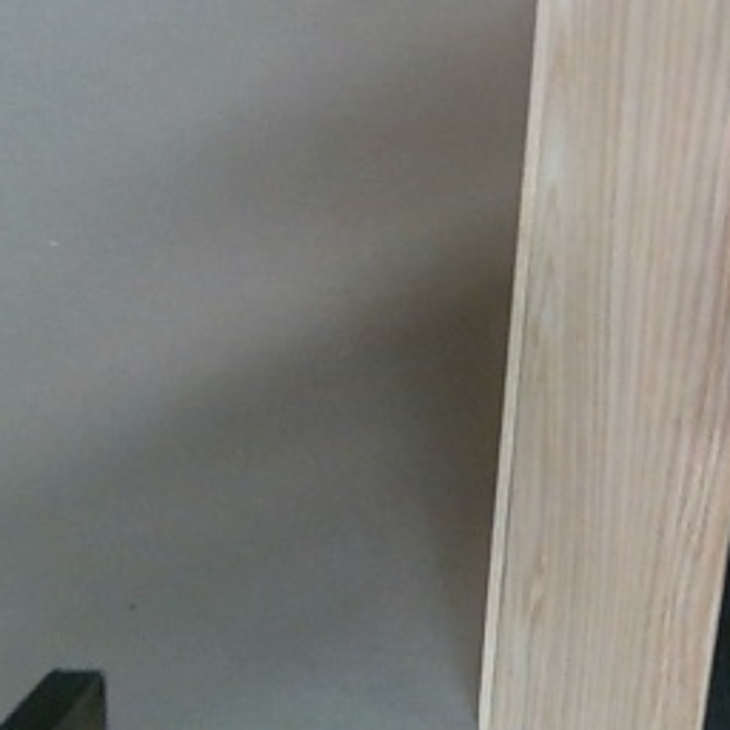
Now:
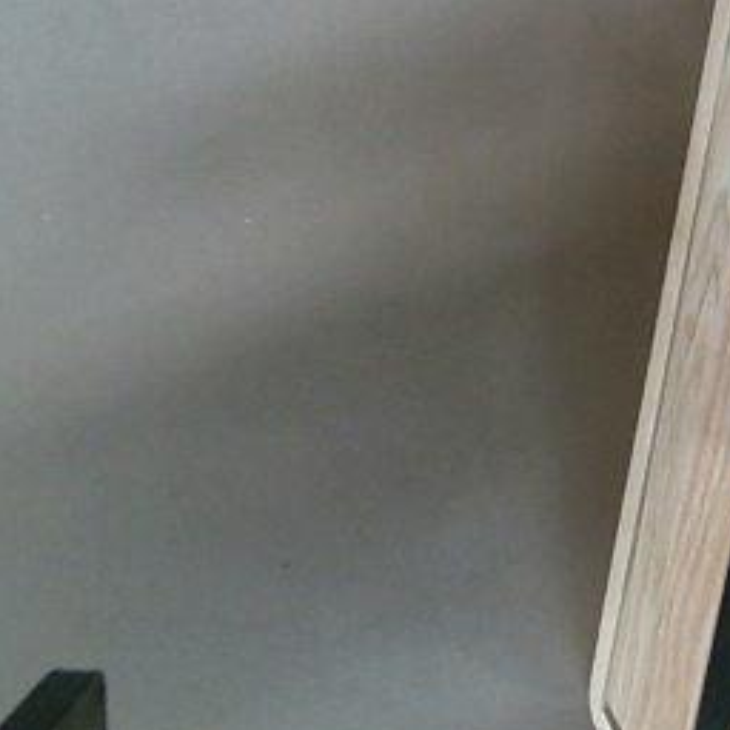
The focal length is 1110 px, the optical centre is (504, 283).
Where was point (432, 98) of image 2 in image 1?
[241, 105]
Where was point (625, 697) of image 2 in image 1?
[506, 727]
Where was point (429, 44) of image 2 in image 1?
[232, 48]
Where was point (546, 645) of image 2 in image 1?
[426, 678]
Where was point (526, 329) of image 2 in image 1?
[369, 343]
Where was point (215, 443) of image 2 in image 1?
[41, 482]
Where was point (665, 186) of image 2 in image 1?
[505, 185]
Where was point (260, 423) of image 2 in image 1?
[89, 458]
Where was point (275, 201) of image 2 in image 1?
[81, 221]
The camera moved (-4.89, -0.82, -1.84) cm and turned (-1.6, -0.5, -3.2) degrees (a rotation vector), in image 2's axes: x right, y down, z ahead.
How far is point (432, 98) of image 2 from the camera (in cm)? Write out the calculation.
Match in image 1: (241, 105)
Lens distortion: small
With the camera's turn undone = (241, 105) rotated by (1.6, 0.5, 3.2) degrees = (261, 59)
Shift in x = 261 - 432 = -171 px
Pixels from centre = 261 - 504 = -243 px
Depth = (focal length * move right - pixels from centre * move ahead) / shift = (1110 * (-4.89) - (-243) * (-1.84)) / (-171) = (-5427.9 - 447.12) / (-171) = -5875.02 / (-171) = 34.4 cm
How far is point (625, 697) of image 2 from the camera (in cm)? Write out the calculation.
Match in image 1: (506, 727)
Lens distortion: small
With the camera's turn undone = (506, 727) rotated by (1.6, 0.5, 3.2) degrees = (492, 691)
Shift in x = 492 - 625 = -133 px
Pixels from centre = 492 - 504 = -12 px
Depth = (focal length * move right - pixels from centre * move ahead) / shift = (1110 * (-4.89) - (-12) * (-1.84)) / (-133) = (-5427.9 - 22.08) / (-133) = -5449.98 / (-133) = 41.0 cm
